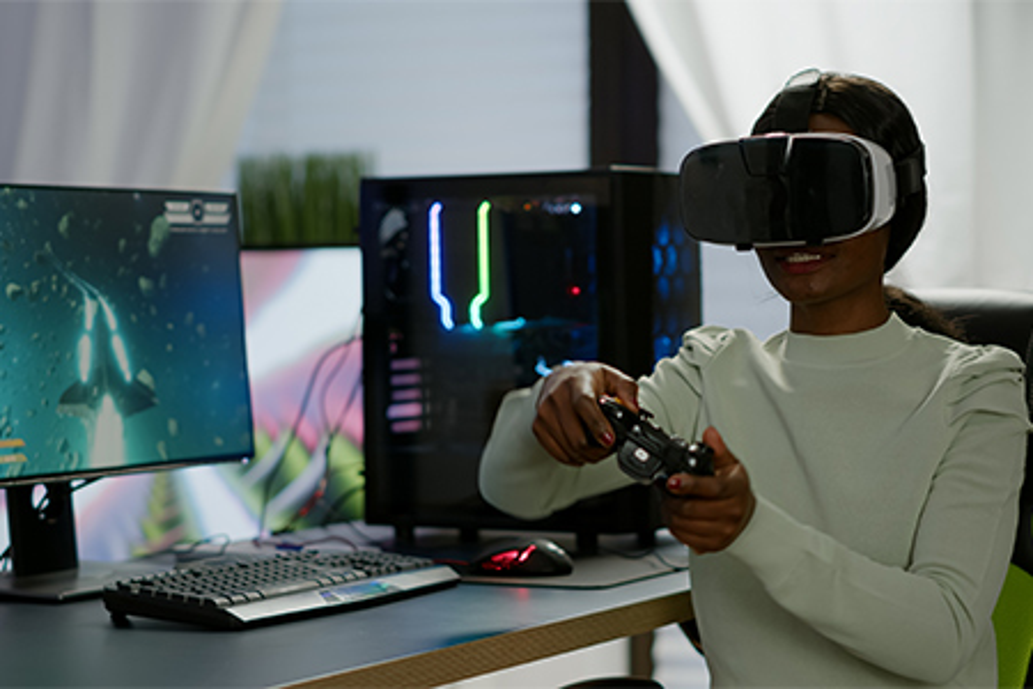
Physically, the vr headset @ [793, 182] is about 0.27 meters in length.
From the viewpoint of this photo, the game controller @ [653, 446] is 2.09 meters away.
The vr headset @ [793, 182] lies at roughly 2.33 meters from the camera.
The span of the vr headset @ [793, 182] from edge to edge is 0.18 meters.
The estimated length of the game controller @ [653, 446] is 0.13 meters.
